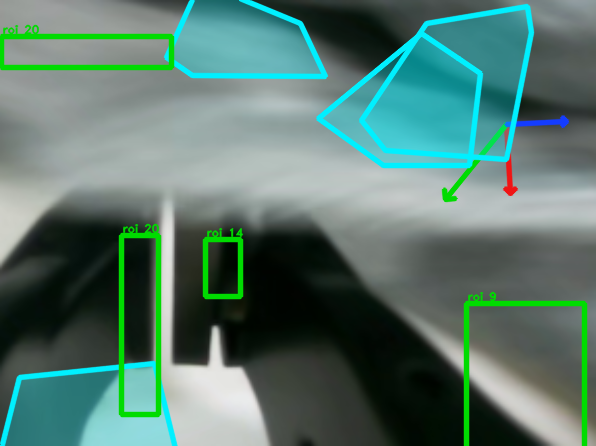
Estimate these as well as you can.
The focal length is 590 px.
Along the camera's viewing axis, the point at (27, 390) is 2.6 inches out.
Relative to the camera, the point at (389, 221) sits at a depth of 5.0 inches.
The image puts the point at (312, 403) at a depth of 3.1 inches.
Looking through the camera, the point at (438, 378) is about 2.7 inches away.
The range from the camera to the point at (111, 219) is 3.4 inches.
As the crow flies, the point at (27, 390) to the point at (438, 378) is 1.8 inches.
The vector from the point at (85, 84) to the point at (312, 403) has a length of 3.2 inches.
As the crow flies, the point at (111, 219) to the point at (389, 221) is 2.4 inches.
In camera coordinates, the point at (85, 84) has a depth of 4.7 inches.
